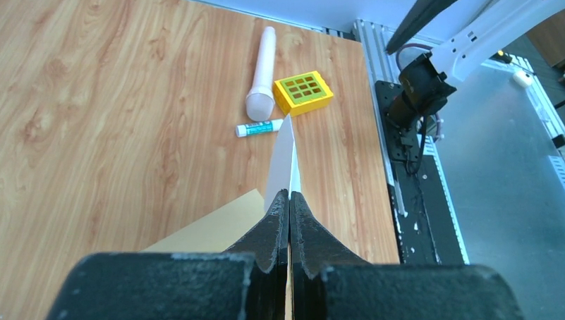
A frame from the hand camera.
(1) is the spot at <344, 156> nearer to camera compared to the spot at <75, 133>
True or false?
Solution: false
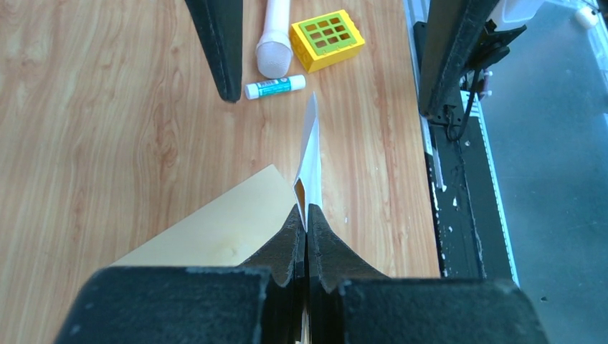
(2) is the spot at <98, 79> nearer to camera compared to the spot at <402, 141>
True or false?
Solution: true
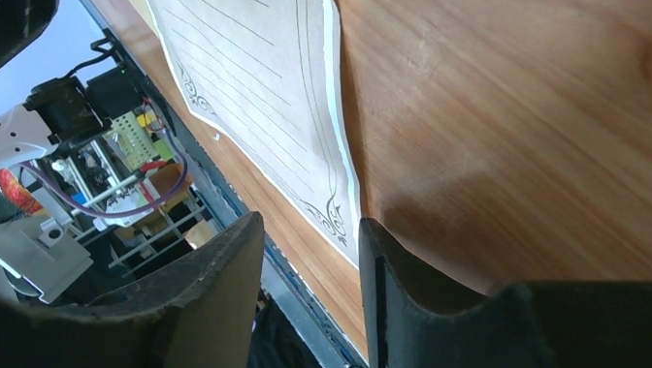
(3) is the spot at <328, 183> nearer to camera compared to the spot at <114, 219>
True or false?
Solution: true
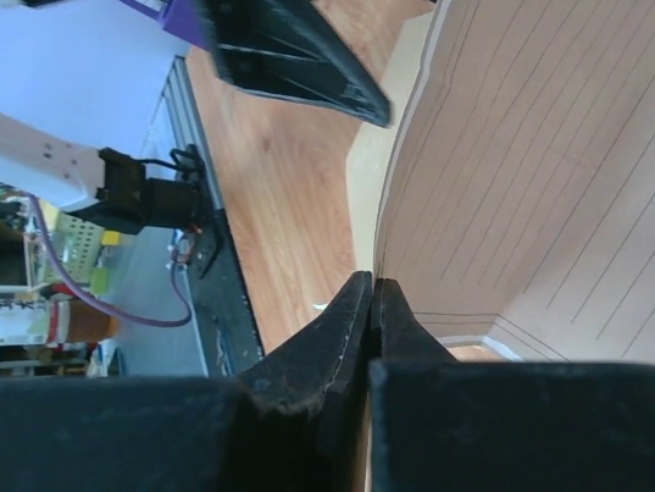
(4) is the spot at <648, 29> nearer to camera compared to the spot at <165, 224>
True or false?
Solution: true
